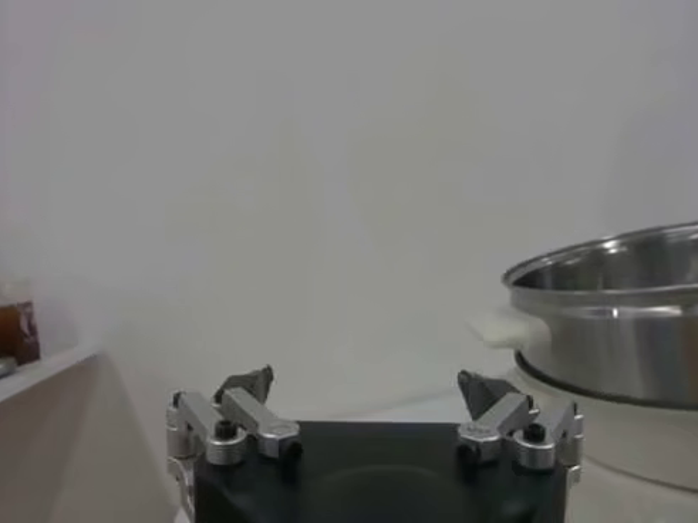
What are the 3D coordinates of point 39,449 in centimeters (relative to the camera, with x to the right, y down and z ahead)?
(-52.5, 31.8, 78.2)

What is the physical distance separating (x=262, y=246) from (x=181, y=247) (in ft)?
0.427

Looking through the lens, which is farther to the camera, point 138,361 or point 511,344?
point 138,361

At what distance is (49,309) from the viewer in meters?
0.761

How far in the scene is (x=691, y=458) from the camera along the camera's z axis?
11.50 inches

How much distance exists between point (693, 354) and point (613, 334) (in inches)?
1.72

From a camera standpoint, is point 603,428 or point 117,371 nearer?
point 603,428

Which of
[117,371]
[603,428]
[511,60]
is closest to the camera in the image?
[603,428]

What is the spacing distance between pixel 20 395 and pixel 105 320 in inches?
7.87

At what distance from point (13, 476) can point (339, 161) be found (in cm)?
76.5

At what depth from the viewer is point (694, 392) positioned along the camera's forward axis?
0.935ft

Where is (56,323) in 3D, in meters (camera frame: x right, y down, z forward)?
(-0.482, 0.101, 0.763)

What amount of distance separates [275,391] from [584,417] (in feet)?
1.723

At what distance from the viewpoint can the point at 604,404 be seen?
1.039ft

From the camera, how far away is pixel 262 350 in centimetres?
75.4

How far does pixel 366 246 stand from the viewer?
73.4cm

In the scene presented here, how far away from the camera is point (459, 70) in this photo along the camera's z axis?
2.319 ft

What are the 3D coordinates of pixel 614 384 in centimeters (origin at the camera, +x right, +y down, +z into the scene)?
(18.0, 8.3, 31.4)

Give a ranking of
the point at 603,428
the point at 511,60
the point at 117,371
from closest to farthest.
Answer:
the point at 603,428, the point at 511,60, the point at 117,371

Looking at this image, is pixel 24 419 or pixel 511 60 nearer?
pixel 511 60

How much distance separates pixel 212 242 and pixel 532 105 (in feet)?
1.763

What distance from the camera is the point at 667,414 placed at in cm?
29.2

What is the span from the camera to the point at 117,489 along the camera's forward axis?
78.6 centimetres
